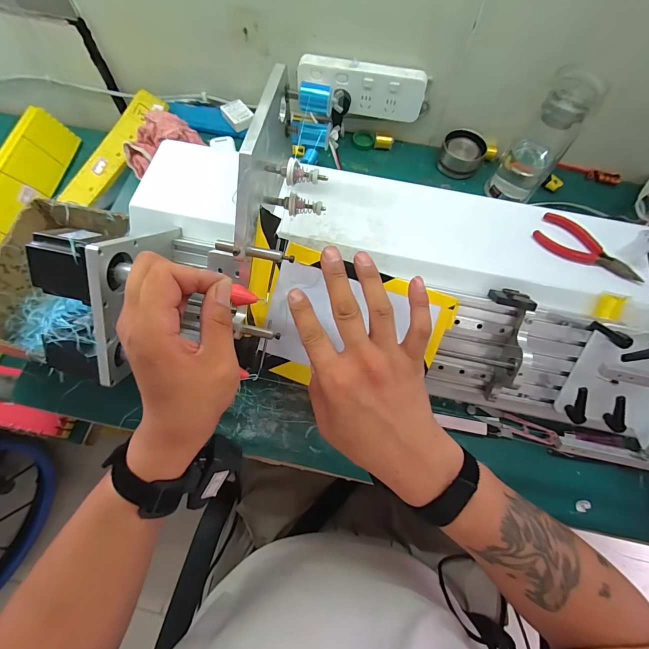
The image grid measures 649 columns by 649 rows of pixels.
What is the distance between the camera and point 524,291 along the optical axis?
38.4cm

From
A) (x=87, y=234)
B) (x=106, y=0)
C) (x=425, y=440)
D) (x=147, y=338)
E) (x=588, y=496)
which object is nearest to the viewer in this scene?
(x=147, y=338)

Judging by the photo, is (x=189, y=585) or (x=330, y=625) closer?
(x=330, y=625)

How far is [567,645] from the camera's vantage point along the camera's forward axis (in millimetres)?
296

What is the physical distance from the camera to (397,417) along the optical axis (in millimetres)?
276

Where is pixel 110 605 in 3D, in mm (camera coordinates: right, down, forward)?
(-169, 222, 268)

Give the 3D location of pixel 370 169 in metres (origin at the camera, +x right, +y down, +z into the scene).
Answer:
(0.084, -0.281, 0.614)

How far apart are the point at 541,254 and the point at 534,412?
0.201 meters

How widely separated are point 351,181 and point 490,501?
0.373m

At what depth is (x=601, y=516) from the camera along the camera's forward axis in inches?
16.54

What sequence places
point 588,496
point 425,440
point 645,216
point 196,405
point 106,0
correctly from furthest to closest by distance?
point 106,0 > point 645,216 > point 588,496 > point 425,440 > point 196,405

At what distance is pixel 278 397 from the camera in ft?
1.500

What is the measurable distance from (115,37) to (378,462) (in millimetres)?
826

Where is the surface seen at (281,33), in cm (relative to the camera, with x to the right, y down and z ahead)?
(-6.8, -46.1, 53.7)

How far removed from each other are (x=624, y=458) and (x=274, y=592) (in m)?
0.365

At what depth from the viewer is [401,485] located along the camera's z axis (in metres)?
0.282

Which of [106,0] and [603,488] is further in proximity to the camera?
[106,0]

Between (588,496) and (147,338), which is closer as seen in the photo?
(147,338)

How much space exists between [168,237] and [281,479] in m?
0.379

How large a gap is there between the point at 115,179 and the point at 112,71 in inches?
8.88

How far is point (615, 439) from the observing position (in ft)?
1.475

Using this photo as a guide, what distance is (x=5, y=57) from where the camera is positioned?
27.01 inches

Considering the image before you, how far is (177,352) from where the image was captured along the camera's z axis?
236 millimetres
